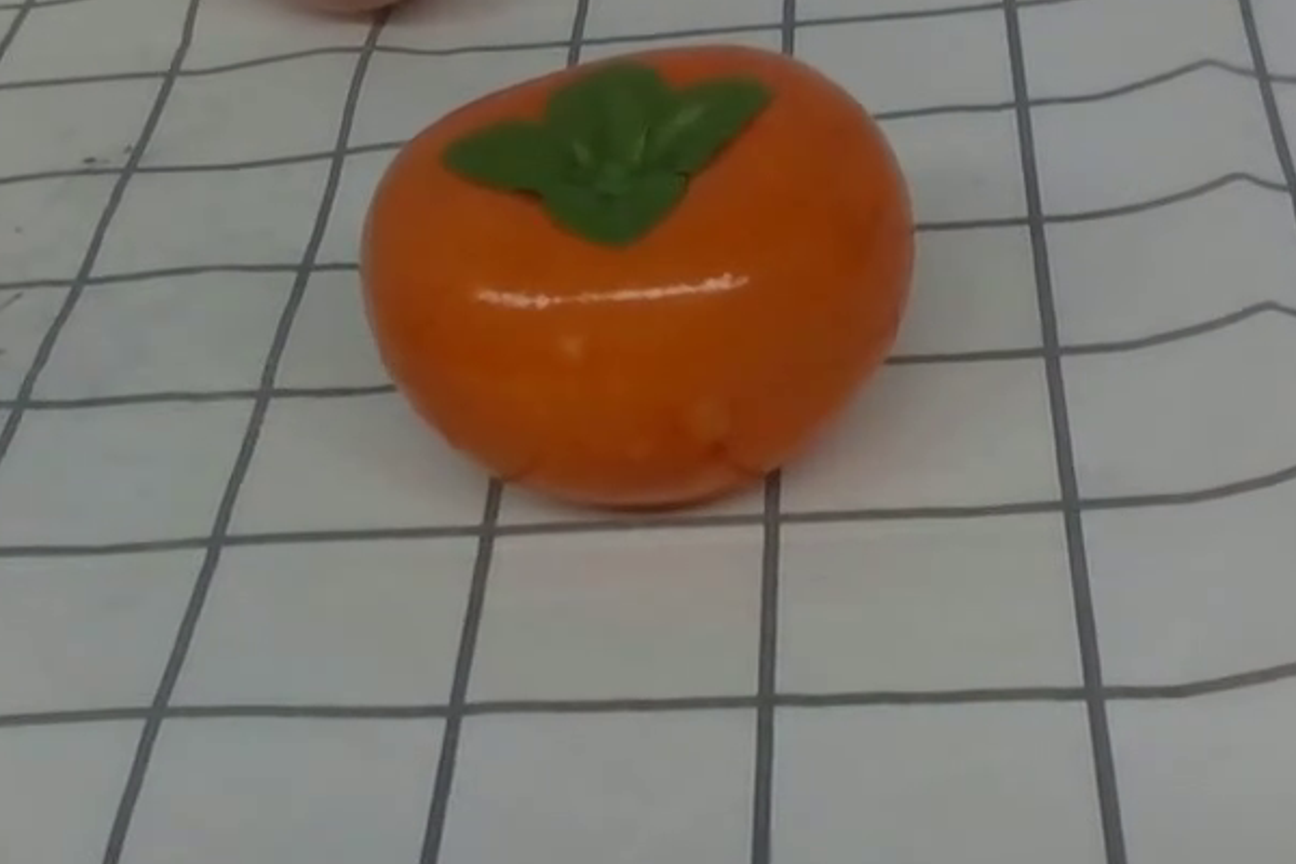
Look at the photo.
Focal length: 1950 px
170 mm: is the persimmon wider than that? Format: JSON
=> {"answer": false}
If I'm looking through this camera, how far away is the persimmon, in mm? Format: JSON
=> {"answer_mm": 284}
